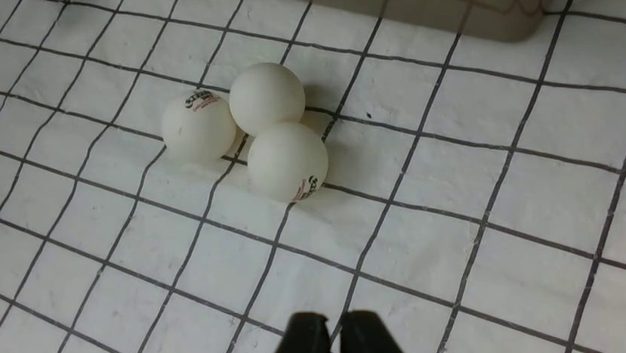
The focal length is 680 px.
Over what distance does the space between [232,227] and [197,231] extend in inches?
0.84

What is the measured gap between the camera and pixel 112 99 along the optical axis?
17.00 inches

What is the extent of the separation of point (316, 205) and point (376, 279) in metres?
0.052

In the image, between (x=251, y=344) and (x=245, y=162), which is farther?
(x=245, y=162)

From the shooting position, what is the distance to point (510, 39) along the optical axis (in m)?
0.343

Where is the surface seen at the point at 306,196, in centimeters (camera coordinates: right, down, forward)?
(-0.3, 1.0, 35.0)

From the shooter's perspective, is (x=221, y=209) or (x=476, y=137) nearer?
(x=476, y=137)

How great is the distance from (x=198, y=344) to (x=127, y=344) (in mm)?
41

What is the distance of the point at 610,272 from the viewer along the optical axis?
0.935ft

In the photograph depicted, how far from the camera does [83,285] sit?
378mm

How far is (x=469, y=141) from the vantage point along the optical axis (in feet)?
1.092

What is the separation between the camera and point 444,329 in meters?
0.298

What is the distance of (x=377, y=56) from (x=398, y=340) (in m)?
0.156

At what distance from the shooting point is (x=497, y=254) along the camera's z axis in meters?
0.304

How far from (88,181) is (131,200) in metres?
0.036

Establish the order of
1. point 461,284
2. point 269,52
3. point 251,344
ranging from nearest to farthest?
point 461,284
point 251,344
point 269,52

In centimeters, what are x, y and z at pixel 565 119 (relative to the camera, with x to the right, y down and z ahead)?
(11.8, -2.6, 32.1)

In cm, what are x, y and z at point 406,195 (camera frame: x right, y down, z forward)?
(4.5, 0.9, 33.2)

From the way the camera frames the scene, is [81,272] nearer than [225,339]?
No

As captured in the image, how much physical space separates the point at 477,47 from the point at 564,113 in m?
0.059

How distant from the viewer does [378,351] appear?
98mm

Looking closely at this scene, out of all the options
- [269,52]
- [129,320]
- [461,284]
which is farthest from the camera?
[269,52]

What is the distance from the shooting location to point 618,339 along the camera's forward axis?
0.273 meters
